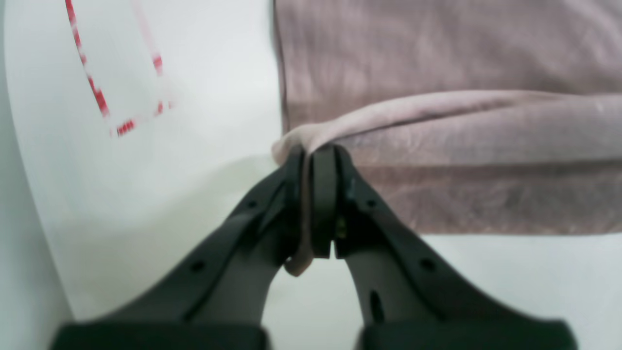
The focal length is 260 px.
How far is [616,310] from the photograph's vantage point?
6.10 inches

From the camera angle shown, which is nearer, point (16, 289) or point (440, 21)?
point (440, 21)

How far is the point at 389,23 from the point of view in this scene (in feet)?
0.592

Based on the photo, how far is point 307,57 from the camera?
0.197 m

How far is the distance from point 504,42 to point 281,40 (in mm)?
151

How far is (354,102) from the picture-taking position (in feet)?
0.627

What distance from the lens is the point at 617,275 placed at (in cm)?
15.4

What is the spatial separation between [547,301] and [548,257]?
2.9cm

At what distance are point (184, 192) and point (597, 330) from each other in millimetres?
317

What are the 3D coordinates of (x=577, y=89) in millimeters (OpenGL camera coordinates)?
(157, 53, -156)

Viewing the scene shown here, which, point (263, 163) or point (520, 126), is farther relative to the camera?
point (263, 163)

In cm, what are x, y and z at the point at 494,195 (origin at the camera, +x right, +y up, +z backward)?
(11.1, -1.1, -16.3)

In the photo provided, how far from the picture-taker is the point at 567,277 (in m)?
0.162

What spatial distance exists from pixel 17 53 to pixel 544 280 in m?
0.554

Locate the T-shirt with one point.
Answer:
[461,146]

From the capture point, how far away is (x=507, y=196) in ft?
0.528

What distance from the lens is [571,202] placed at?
15.1cm
